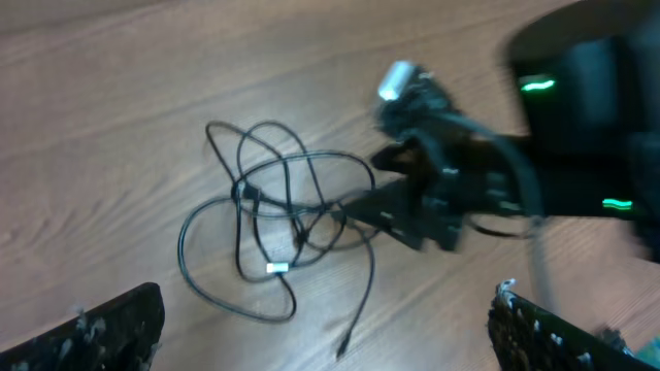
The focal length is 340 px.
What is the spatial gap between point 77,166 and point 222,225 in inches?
7.83

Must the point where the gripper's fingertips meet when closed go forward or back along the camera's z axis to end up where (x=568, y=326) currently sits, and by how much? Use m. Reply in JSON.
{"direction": "back", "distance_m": 0.024}

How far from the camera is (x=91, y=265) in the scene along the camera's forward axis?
413 mm

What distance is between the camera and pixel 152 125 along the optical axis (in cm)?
46.0

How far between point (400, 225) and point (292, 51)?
14.82 inches

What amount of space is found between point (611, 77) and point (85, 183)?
0.527 m

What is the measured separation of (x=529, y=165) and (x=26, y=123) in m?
0.565

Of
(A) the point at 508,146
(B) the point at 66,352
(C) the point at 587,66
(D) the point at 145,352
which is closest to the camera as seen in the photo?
(B) the point at 66,352

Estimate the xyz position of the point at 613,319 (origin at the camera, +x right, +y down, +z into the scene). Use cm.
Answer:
(47.7, 22.7, 56.1)

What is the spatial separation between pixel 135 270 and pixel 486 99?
0.607 metres

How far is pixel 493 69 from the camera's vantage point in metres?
0.604

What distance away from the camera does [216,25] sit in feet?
1.664

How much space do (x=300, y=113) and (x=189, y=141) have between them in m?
0.165

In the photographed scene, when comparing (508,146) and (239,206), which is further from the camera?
(239,206)

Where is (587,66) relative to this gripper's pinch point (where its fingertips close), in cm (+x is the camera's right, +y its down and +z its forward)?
(11.7, -8.8, 5.5)

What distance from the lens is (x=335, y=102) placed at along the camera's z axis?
1.723 ft

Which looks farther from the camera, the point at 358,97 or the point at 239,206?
the point at 358,97

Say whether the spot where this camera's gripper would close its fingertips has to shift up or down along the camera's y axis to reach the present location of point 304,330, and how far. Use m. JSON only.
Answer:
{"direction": "down", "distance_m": 0.162}

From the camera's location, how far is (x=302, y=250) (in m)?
0.472

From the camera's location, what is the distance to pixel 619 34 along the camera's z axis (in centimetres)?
13.9

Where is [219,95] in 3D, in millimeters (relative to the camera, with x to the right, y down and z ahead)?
(-164, -133, 488)

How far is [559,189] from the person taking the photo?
0.197m

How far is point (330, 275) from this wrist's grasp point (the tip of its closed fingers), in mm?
391

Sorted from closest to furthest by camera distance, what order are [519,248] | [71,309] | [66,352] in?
1. [66,352]
2. [71,309]
3. [519,248]

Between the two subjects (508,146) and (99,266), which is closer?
(508,146)

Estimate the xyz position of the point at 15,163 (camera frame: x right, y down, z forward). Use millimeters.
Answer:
(-396, -29, 417)

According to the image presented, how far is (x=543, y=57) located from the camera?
15.6 centimetres
